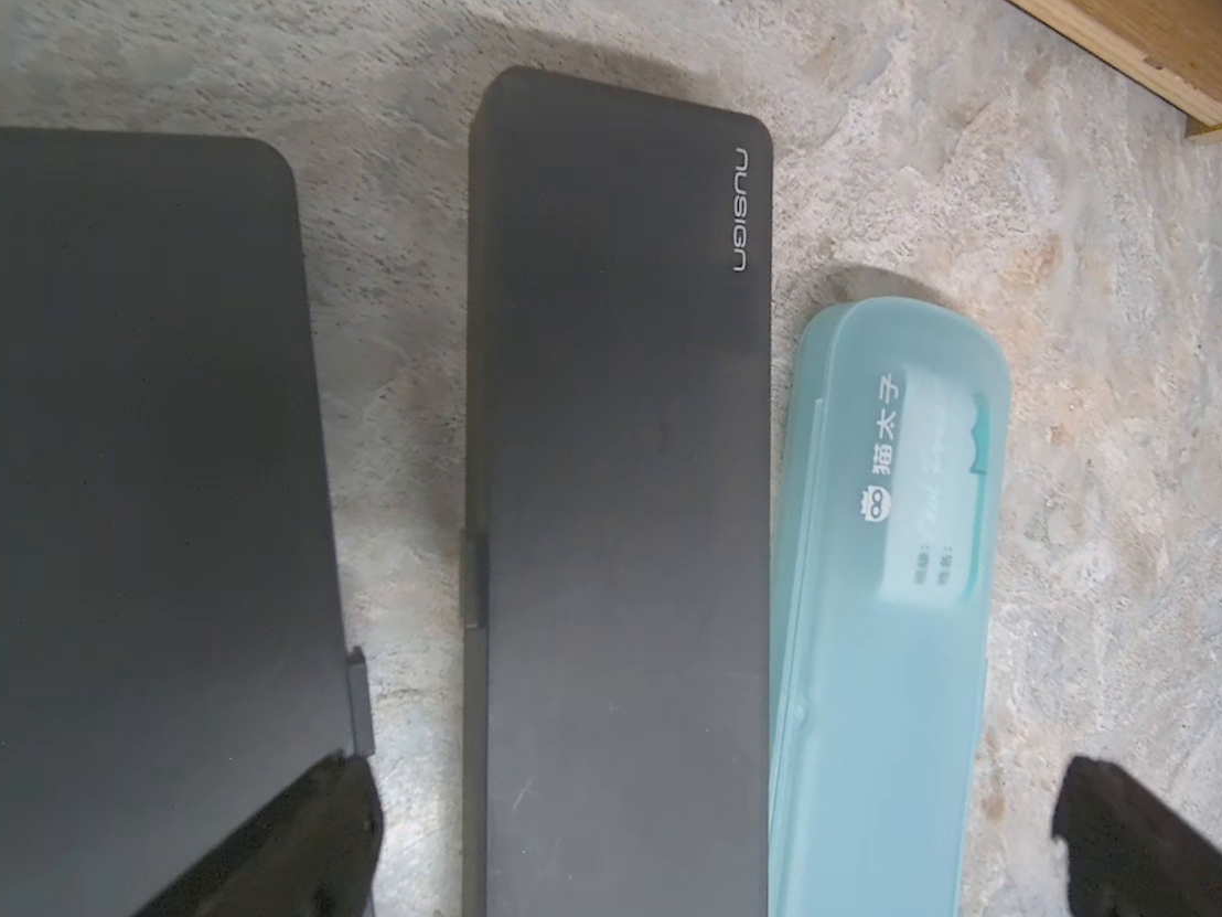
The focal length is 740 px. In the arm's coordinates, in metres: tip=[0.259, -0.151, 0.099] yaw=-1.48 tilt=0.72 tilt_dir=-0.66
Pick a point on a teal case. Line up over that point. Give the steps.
Teal case: pixel (900, 373)
Where the gripper would land: (551, 634)
Error right in the picture ≈ 0.101 m
Error up in the picture ≈ 0.052 m
Picture right, in the arm's axes = (cos(yaw), sin(yaw)) = (cos(-1.48), sin(-1.48)) = (0.091, -0.996)
Picture up, in the arm's axes = (-sin(yaw), cos(yaw)) = (0.996, 0.091)
Move = error right × picture right + error up × picture up = 0.101 × (0.091, -0.996) + 0.052 × (0.996, 0.091) = (0.061, -0.096) m
New position = tip + move = (0.259, -0.151) + (0.061, -0.096) = (0.320, -0.247) m
Distance to move = √(0.061² + (-0.096)²) = 0.114 m
Lined up already (within 0.02 m)? 0.114 ≥ 0.02, so no
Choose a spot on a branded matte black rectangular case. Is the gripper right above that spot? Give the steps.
Branded matte black rectangular case: pixel (621, 184)
Where the gripper would land: (551, 634)
Error right in the picture ≈ 0.013 m
Error up in the picture ≈ 0.089 m
Picture right, in the arm's axes = (cos(yaw), sin(yaw)) = (cos(-1.48), sin(-1.48)) = (0.091, -0.996)
Picture up, in the arm's axes = (-sin(yaw), cos(yaw)) = (0.996, 0.091)
Move = error right × picture right + error up × picture up = 0.013 × (0.091, -0.996) + 0.089 × (0.996, 0.091) = (0.090, -0.005) m
New position = tip + move = (0.259, -0.151) + (0.090, -0.005) = (0.349, -0.156) m
Distance to move = √(0.090² + (-0.005)²) = 0.090 m
Lined up (within 0.02 m)? 0.090 ≥ 0.02, so no
